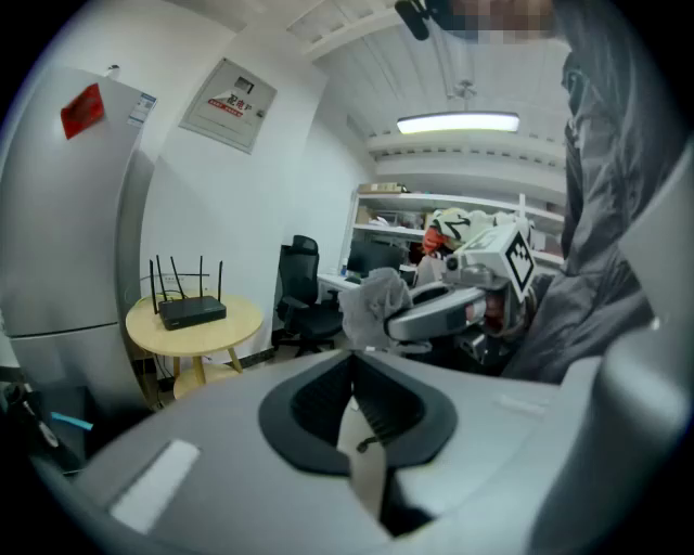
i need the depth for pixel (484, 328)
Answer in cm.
Close to 15.8 cm.

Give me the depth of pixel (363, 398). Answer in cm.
Its depth is about 9.2 cm.

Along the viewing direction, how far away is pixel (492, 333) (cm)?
It's about 15.2 cm away.

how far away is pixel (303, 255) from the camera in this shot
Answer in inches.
Roughly 55.8 in.

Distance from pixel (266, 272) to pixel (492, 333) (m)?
Around 1.203 m, point to point.

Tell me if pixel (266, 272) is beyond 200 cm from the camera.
No

